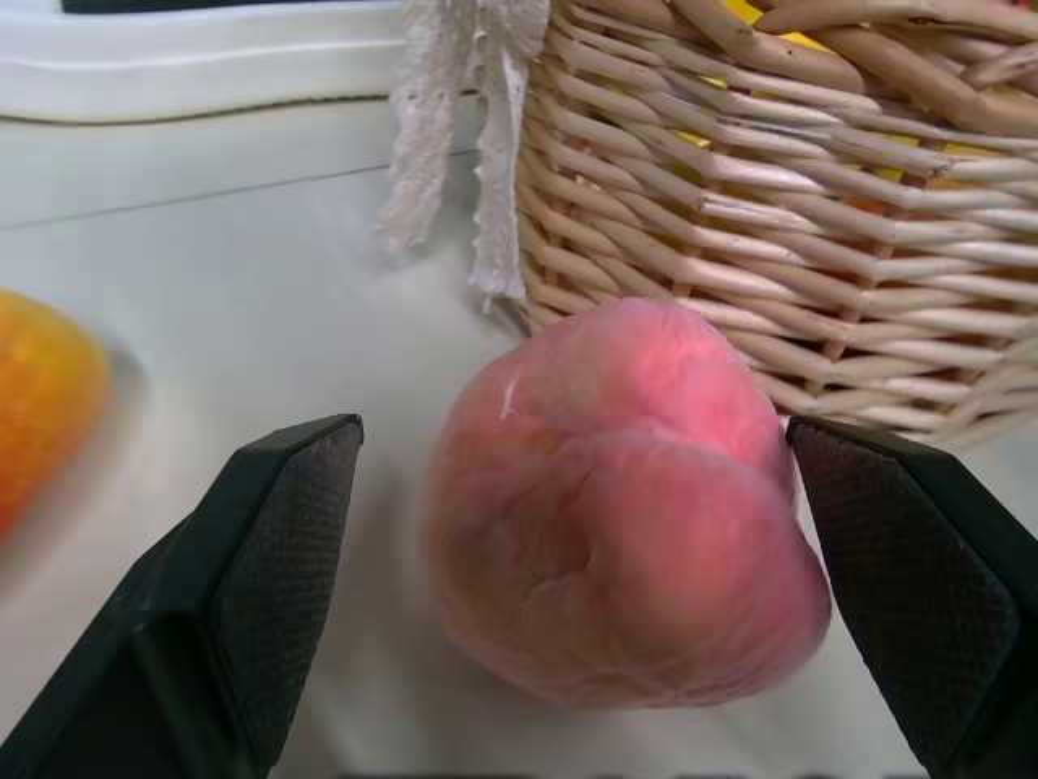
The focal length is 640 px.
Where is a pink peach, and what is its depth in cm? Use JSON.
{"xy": [623, 503], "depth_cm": 7.2}
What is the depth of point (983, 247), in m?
0.118
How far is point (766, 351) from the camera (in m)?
0.140
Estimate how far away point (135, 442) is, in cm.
14.9
